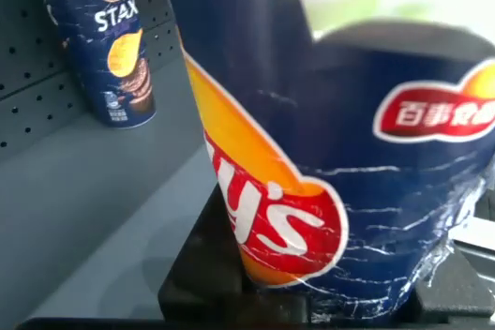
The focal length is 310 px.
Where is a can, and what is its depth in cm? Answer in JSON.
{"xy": [94, 17], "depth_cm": 26.4}
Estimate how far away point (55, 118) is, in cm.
32.7
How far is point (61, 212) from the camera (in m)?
0.261
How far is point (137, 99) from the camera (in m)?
0.338
